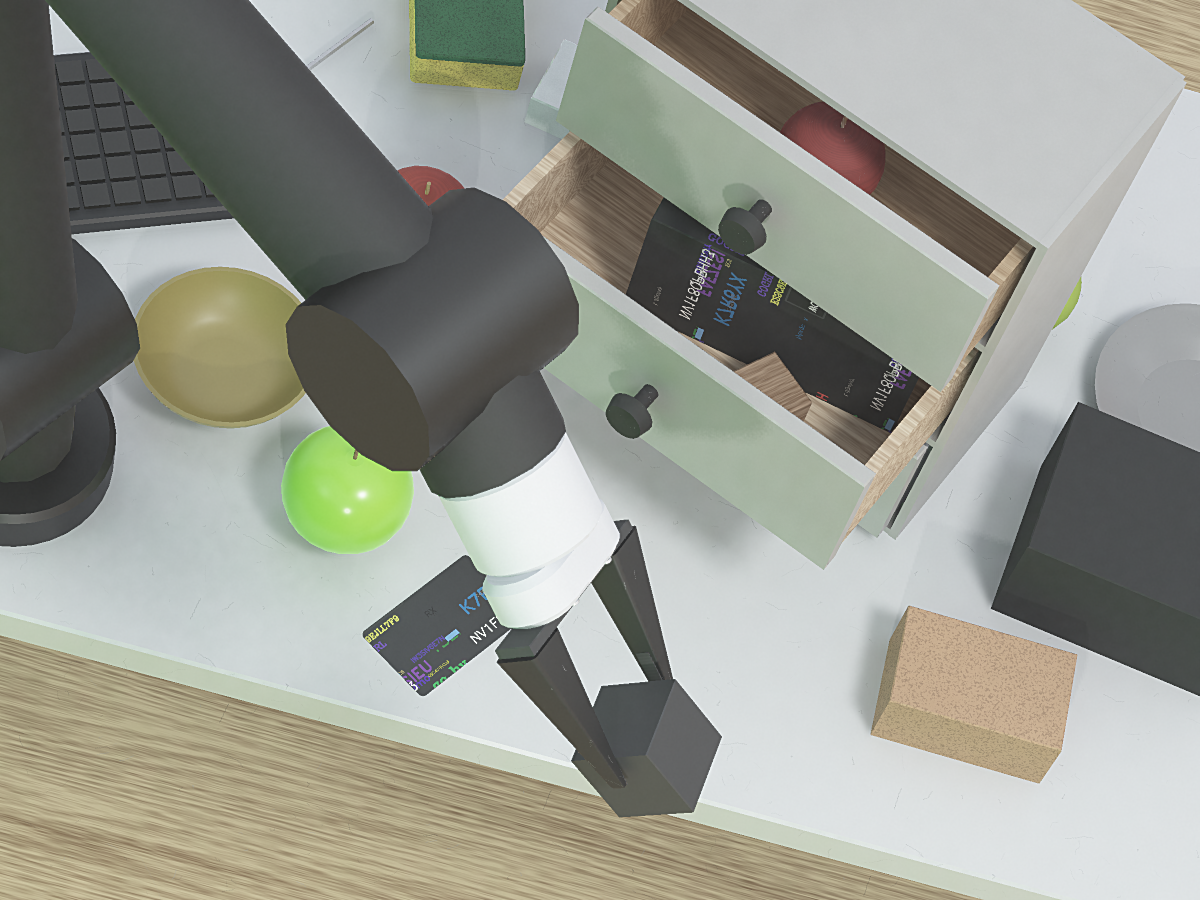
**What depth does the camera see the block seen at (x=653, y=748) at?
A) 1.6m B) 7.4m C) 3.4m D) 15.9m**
A)

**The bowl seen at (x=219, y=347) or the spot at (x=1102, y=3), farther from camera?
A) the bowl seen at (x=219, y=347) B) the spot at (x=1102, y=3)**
B)

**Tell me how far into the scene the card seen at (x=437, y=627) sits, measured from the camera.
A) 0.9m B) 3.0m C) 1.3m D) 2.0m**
D)

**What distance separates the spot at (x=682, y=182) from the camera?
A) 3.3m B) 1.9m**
B)

